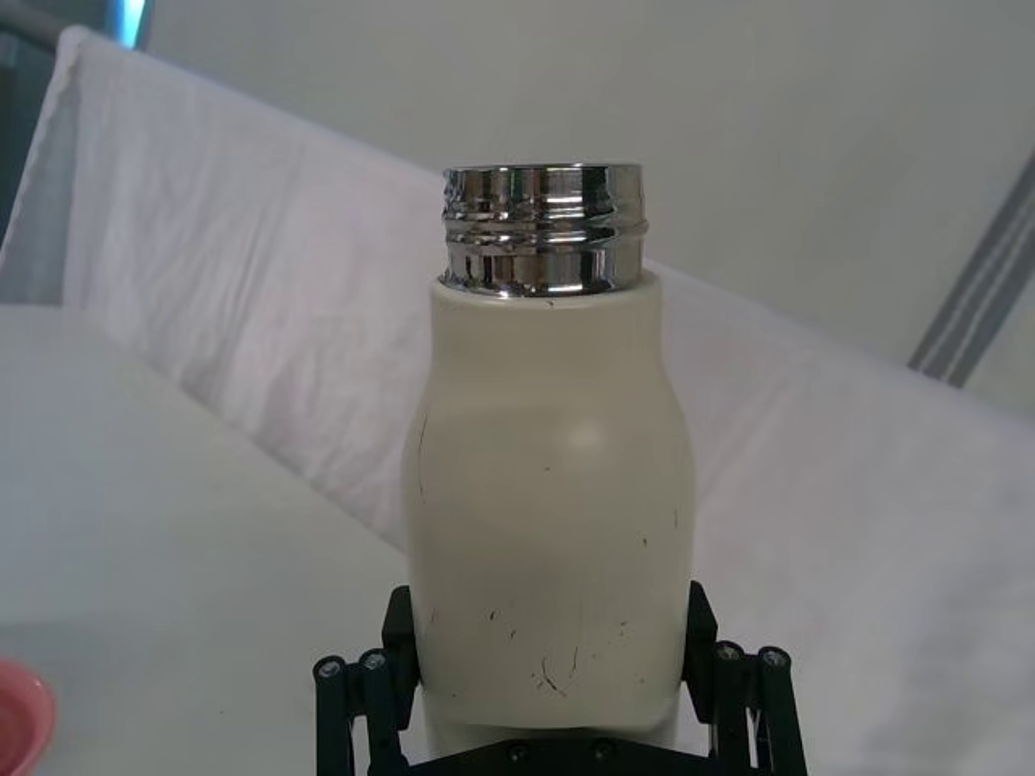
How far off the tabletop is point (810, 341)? About 30.1 cm.
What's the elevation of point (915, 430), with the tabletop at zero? About 27.3 cm.
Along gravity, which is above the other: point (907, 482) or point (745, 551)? Point (907, 482).
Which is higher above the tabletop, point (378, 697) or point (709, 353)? Point (709, 353).
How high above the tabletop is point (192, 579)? About 0.0 cm.
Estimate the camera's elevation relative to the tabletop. About 30.2 cm.
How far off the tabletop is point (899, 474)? About 24.1 cm.
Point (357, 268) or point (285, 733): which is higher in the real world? Point (357, 268).
